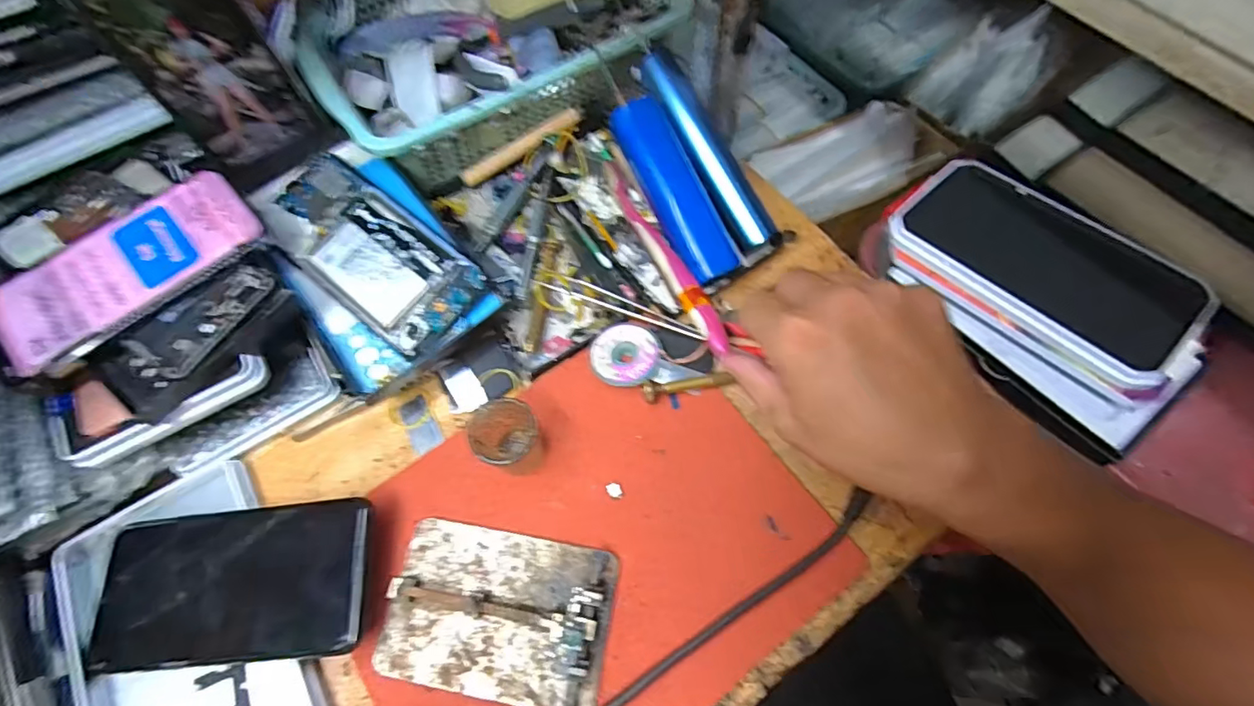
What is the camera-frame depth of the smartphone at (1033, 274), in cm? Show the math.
Edges: (902, 201), (1193, 353)
True span across the line of sight ~ 21.8 cm
Apparent span = sqrt((1193 - 902)**2 + (353 - 201)**2) = 328 px
Focal length ~ 550 px
Depth = focal length * true span / apparent span = 550 * 21.8 / 328 = 36.6 cm
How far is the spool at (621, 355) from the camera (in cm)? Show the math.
Edges: (588, 354), (661, 354)
True span across the line of sight ~ 4.7 cm
Apparent span = 661 - 588 = 73 px
Depth = focal length * true span / apparent span = 550 * 4.7 / 73 = 35.4 cm
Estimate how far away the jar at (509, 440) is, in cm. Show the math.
Edges: (466, 435), (543, 436)
True span across the line of sight ~ 4.5 cm
Apparent span = sqrt((543 - 466)**2 + (436 - 435)**2) = 77 px
Depth = focal length * true span / apparent span = 550 * 4.5 / 77 = 32.1 cm
